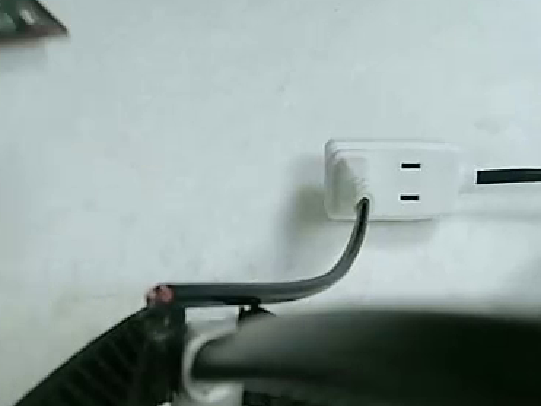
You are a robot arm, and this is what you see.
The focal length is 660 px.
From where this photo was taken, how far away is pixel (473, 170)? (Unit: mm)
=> 279
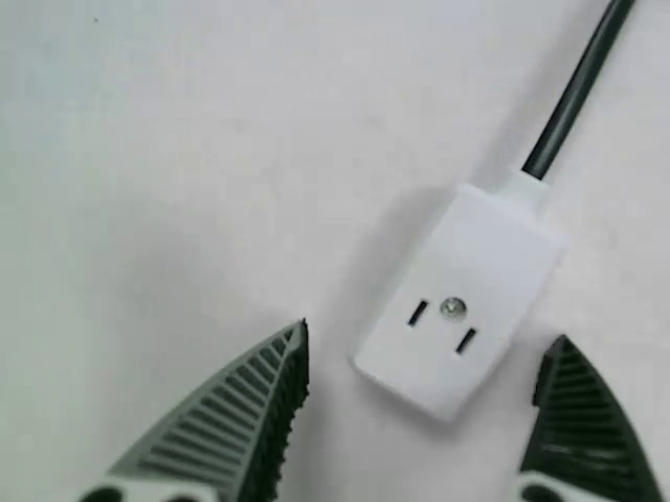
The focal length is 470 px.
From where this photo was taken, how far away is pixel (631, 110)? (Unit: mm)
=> 109
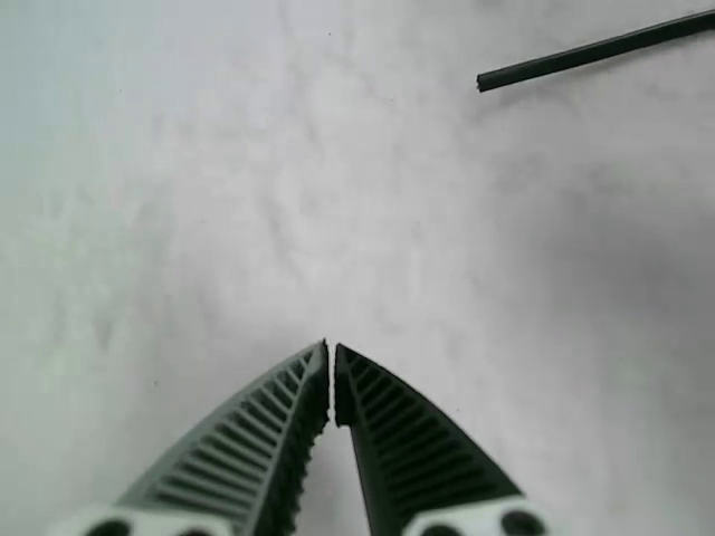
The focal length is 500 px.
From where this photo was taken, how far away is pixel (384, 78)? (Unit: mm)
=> 181
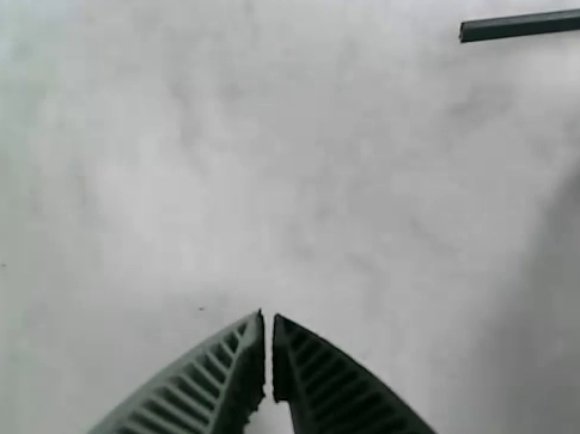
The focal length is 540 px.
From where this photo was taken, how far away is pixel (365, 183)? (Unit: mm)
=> 148
